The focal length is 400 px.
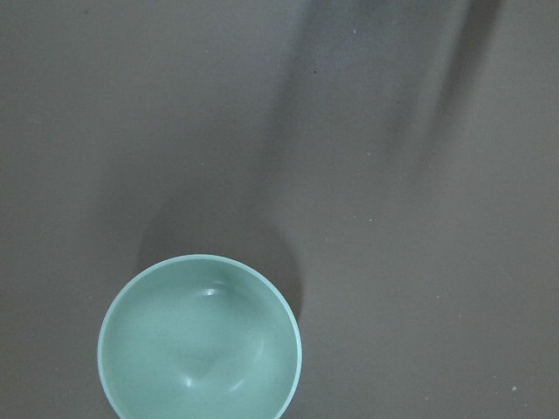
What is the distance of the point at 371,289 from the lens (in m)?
0.323

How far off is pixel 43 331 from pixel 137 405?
10.5 centimetres

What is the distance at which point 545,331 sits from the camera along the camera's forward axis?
32.6 centimetres

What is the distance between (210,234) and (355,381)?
0.166 m

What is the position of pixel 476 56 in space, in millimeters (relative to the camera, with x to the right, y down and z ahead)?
(155, -120, 319)

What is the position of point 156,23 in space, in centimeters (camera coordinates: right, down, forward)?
(-9.6, -14.4, 31.3)

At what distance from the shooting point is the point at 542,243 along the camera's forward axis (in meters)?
0.324

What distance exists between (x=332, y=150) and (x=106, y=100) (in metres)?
0.180

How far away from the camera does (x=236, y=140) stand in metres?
0.317

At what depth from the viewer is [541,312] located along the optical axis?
1.069ft

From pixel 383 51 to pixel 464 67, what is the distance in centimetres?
6.6

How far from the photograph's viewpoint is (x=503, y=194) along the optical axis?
1.057ft

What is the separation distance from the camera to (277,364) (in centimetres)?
29.2

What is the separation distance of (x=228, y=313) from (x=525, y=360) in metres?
0.243

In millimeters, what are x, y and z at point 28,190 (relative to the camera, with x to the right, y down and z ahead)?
(-197, -14, 315)

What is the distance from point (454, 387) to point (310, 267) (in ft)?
0.501

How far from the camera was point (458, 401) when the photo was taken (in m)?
0.327

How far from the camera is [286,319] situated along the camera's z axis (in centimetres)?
27.1
